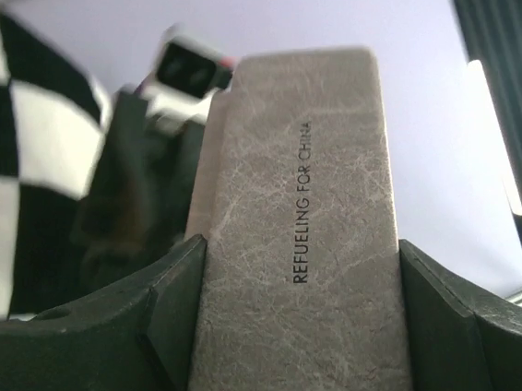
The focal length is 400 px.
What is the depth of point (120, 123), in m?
0.237
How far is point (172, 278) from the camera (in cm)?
10.0
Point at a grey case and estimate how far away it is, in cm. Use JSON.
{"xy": [302, 332], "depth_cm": 12.0}
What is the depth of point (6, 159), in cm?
43.5
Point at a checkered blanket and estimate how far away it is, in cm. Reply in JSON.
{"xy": [9, 114], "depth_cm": 47.2}
